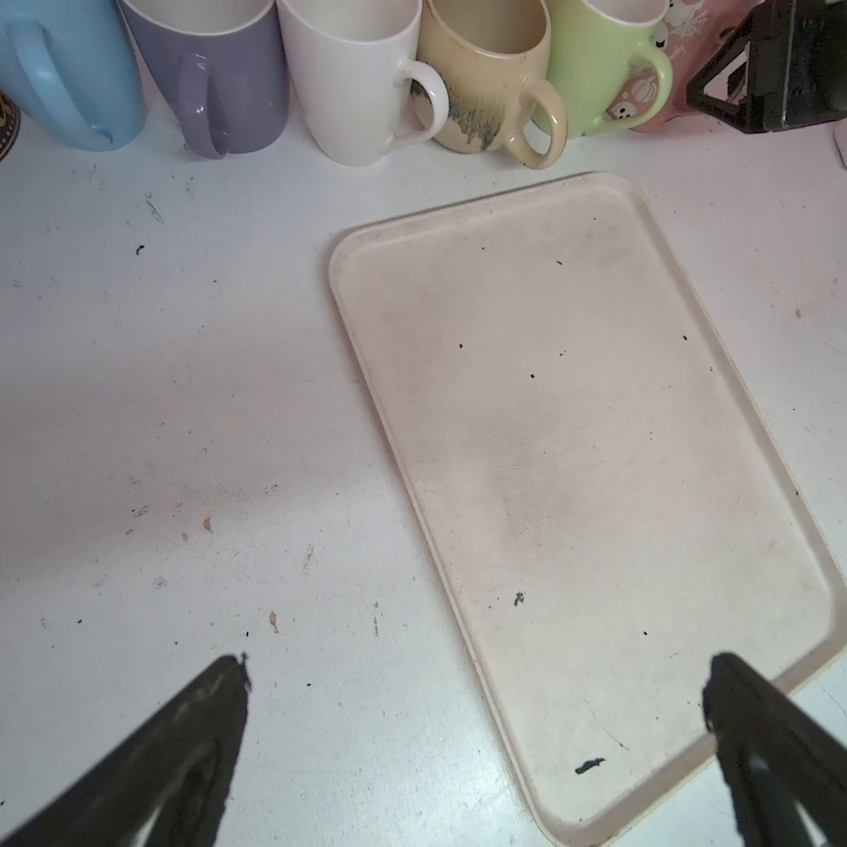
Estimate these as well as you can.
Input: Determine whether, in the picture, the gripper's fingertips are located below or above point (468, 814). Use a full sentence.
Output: The gripper's fingertips appear above point (468, 814) in the picture.
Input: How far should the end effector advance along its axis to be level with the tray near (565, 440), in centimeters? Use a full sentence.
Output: The forward offset of the tray near (565, 440) from the gripper's fingertips along the tool axis is 22.8 cm.
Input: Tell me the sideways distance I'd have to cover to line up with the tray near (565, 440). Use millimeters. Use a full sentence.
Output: The lateral move that lines the hand up with the tray near (565, 440) is 66 mm right.
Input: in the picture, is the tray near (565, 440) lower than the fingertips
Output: No.
